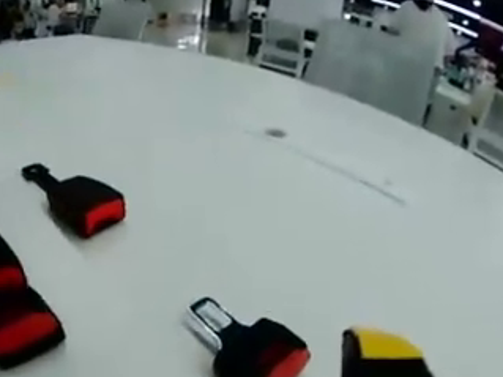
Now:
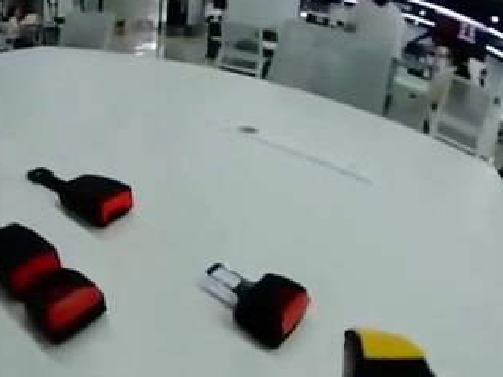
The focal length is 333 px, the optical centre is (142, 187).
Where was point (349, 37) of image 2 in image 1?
[391, 41]
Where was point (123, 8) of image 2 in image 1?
[166, 1]
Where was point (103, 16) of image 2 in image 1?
[141, 7]
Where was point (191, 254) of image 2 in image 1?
[181, 280]
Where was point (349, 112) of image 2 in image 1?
[387, 121]
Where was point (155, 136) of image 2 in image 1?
[171, 135]
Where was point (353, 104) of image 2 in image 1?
[393, 113]
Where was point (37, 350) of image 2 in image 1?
out of view
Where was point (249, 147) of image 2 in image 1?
[272, 154]
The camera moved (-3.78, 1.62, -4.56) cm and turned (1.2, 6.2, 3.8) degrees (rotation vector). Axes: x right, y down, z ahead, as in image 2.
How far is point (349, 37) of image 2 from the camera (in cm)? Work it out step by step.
Same point in image 1: (391, 41)
Lens distortion: too large to triangulate
Estimated depth: about 95.6 cm
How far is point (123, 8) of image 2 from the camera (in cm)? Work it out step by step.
Same point in image 1: (166, 1)
Lens distortion: too large to triangulate
Estimated depth: about 592.4 cm
